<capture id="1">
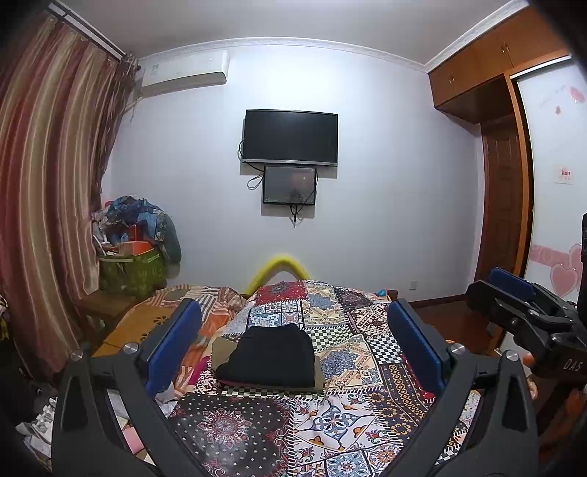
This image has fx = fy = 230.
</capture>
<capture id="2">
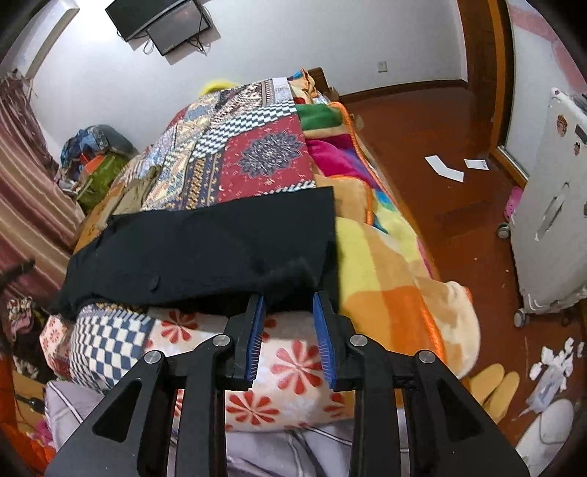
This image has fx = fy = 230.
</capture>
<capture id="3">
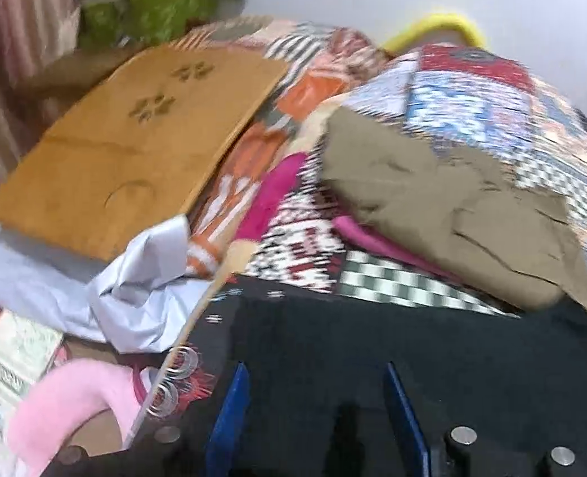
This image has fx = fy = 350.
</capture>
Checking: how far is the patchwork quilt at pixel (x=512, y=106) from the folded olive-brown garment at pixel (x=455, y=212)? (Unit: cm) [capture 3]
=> Approx. 37.6 centimetres
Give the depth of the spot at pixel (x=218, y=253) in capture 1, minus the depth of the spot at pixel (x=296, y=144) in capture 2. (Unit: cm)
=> 139.5 centimetres
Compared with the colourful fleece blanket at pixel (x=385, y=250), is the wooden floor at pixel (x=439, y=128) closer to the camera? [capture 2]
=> No
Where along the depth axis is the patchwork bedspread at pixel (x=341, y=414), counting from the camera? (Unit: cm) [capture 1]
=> Approx. 36.7 centimetres
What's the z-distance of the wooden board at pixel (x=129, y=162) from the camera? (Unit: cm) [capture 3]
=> Approx. 40.7 centimetres
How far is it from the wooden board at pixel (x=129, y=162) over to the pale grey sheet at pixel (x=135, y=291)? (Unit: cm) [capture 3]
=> Approx. 20.2 centimetres
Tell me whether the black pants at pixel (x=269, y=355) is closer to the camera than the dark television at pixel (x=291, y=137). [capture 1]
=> Yes
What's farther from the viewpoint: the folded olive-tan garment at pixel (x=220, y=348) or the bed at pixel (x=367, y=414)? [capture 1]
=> The folded olive-tan garment
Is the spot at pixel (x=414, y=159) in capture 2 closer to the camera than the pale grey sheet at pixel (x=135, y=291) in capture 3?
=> No
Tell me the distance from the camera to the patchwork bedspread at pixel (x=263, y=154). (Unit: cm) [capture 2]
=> Approx. 38.5 centimetres
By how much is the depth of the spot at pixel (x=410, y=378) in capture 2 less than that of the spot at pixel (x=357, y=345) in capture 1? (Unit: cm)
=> 56.7 centimetres
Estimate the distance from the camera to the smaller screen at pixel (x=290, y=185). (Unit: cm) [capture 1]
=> Approx. 164.7 centimetres
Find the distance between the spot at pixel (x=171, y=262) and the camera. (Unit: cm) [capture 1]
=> Approx. 168.2 centimetres
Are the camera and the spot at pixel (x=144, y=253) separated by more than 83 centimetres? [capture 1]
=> Yes
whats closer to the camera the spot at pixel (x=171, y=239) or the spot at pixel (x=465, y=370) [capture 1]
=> The spot at pixel (x=465, y=370)
